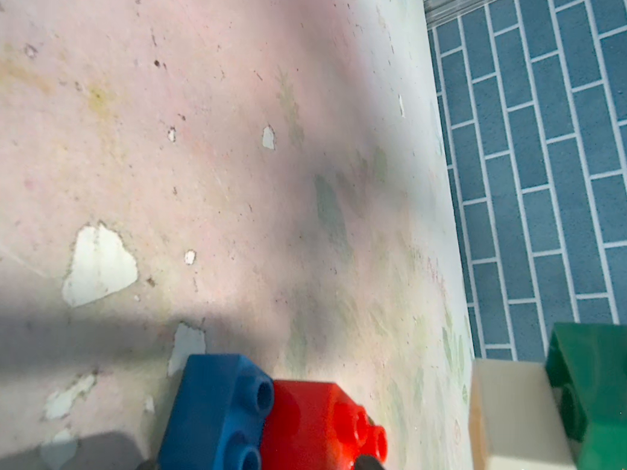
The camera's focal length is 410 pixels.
How far the fingers are from the red brick @ <307, 452>? [cm] ~1.2 centimetres
How far should you strafe to line up with the small blue brick @ <216, 428>? [cm] 0.9 centimetres left
